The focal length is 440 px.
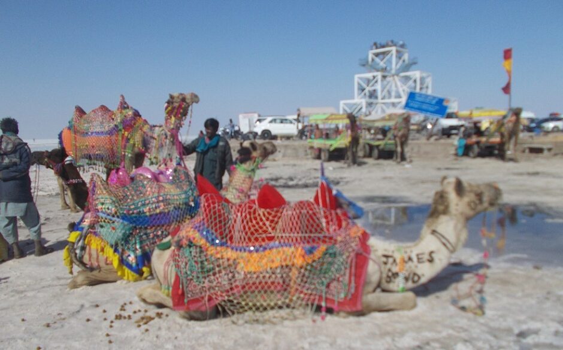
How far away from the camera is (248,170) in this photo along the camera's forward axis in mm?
4691

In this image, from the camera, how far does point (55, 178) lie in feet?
50.5

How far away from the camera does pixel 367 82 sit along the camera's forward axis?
6250 cm

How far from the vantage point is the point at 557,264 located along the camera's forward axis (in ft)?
15.6

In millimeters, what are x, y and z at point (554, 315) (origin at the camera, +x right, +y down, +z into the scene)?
(2160, 1110, 3488)

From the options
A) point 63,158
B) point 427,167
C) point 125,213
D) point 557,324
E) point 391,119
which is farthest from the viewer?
point 391,119

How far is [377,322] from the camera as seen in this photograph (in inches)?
135

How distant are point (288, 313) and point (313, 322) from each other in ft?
0.73

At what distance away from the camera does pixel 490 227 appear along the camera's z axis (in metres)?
6.65

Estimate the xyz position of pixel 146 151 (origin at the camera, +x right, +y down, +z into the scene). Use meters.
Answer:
(-1.74, -0.31, 5.68)

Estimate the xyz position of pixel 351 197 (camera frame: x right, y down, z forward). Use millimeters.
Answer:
(1543, 503, 9742)

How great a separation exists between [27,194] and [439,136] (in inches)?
932

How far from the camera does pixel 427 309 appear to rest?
3.65 meters

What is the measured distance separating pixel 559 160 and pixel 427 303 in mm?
14361

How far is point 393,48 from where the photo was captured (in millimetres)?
61000

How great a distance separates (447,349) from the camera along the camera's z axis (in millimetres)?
3020

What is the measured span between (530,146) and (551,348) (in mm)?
16510

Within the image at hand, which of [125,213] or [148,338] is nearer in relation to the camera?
[148,338]

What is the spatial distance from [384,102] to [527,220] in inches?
2101

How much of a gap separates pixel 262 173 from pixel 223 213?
39.2 feet

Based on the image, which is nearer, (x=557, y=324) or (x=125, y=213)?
(x=557, y=324)

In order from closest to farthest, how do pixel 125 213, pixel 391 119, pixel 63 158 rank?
pixel 125 213 < pixel 63 158 < pixel 391 119

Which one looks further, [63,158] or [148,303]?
[63,158]
